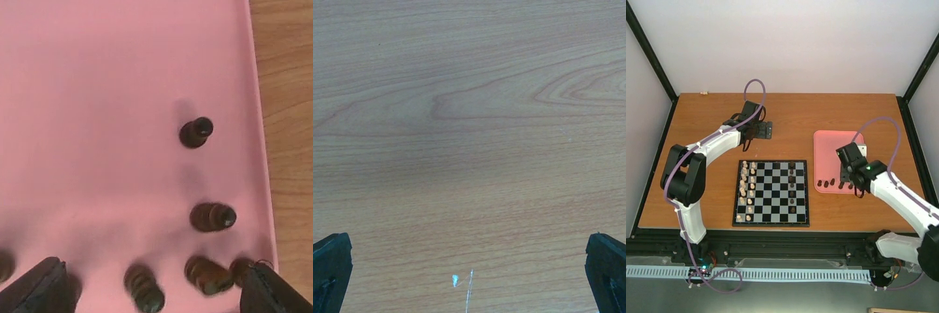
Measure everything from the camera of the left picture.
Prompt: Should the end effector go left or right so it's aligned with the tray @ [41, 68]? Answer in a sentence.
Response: The tray @ [41, 68] lies to the gripper's left.

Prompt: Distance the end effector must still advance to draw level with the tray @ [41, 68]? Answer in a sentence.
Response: Along the gripper's pointing direction, the tray @ [41, 68] lies ahead of the fingertips by 13.7 centimeters.

